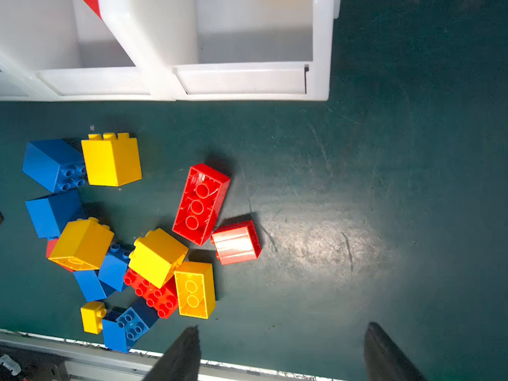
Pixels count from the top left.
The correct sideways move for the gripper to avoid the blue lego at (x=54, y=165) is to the right.
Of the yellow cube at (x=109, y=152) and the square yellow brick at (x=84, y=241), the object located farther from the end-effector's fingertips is the square yellow brick.
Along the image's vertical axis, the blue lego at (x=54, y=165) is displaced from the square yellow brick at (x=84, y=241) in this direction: up.
